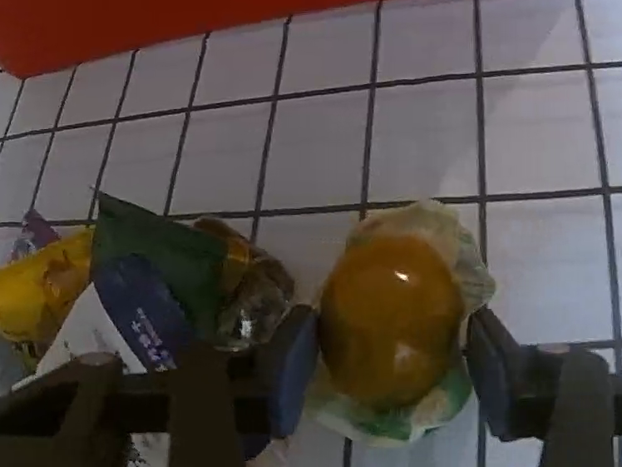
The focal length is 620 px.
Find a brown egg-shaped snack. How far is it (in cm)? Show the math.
Position in the image: (391, 302)
Edge pixels: (391, 235), (391, 408)
Size in the image = 408 - 235 = 173 px
True size: about 3.8 cm
Distance from the camera = focal length * true size / size in the image = 620 * 3.8 / 173 = 13.6 cm
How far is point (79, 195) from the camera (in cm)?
23.3
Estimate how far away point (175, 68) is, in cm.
25.0
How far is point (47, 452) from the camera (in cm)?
5.9
